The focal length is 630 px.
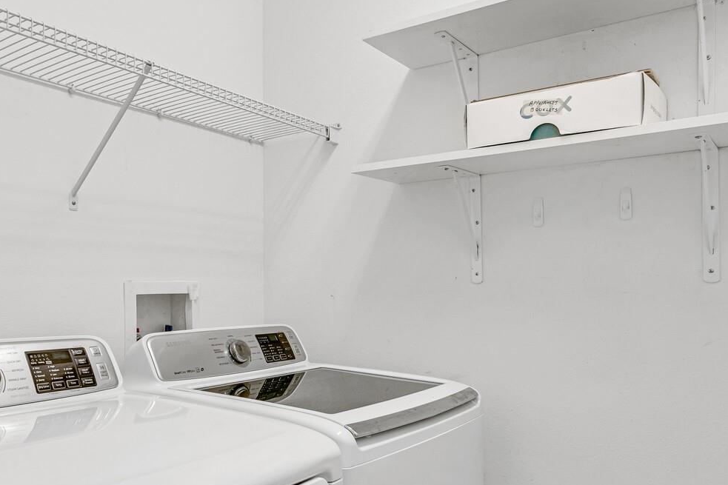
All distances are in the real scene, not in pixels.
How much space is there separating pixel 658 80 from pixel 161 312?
4.67ft

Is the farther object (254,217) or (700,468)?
(254,217)

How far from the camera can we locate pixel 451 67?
1893 mm

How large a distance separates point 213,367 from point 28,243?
549mm

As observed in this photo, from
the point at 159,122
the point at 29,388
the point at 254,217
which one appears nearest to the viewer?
the point at 29,388

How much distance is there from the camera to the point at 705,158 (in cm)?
153

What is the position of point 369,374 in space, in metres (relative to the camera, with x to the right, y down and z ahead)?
(0.01, 0.36, 1.70)

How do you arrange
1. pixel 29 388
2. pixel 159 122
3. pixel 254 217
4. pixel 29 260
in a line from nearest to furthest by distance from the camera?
1. pixel 29 388
2. pixel 29 260
3. pixel 159 122
4. pixel 254 217

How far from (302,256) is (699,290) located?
1127mm

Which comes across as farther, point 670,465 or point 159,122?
point 159,122

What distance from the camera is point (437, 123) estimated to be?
191cm

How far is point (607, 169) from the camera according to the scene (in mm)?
1674

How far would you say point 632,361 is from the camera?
63.5 inches

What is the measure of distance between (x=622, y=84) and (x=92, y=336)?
1.29m

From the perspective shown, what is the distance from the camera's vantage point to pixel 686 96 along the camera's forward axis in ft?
5.22

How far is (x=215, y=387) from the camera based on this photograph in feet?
4.88

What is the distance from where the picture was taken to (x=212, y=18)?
81.6 inches

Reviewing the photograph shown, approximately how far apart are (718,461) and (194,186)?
5.05 ft

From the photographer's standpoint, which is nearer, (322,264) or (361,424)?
(361,424)

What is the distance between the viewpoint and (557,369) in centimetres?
169

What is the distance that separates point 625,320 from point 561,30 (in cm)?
74

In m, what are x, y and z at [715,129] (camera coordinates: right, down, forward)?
(0.67, -0.21, 1.36)

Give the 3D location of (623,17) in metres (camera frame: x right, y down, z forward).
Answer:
(0.60, -0.53, 1.65)
